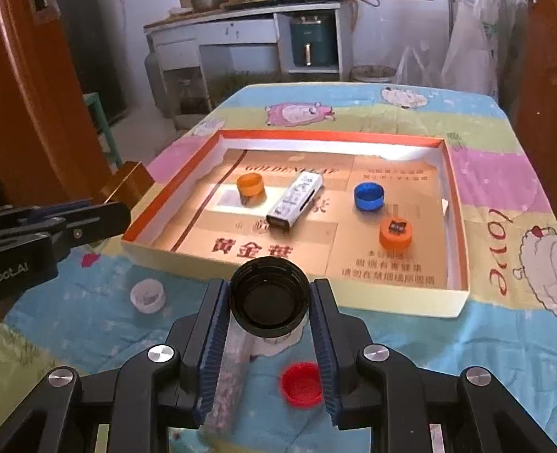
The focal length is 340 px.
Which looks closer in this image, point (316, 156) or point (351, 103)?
point (316, 156)

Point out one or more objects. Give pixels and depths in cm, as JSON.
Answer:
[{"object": "white-and-black lighter", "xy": [295, 201], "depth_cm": 33.0}, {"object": "black bottle cap", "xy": [270, 300], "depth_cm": 12.4}, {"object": "orange cap", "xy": [251, 190], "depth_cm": 36.3}, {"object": "blue cap", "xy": [370, 197], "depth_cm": 32.5}, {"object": "white cap", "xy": [148, 296], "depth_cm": 27.1}, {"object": "red cap", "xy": [301, 384], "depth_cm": 20.6}]

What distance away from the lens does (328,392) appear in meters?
0.080

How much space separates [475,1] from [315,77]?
3.200 ft

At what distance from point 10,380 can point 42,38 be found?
1.152 feet

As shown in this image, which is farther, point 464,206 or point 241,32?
point 241,32

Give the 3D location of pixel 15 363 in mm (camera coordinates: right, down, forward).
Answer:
(-240, 133, 223)

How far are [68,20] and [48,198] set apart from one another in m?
2.520

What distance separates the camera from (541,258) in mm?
247

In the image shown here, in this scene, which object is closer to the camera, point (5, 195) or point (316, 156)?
point (5, 195)

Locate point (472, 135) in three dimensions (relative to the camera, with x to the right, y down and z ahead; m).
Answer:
(0.288, -0.129, 0.431)

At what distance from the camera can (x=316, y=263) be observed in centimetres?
28.8

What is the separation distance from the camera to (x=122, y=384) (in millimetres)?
68

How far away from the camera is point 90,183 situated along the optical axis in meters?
0.382

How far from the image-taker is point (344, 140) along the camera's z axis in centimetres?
40.2

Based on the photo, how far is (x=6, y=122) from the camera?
0.258m

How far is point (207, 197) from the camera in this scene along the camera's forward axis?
379 mm

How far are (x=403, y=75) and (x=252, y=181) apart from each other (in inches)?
43.95
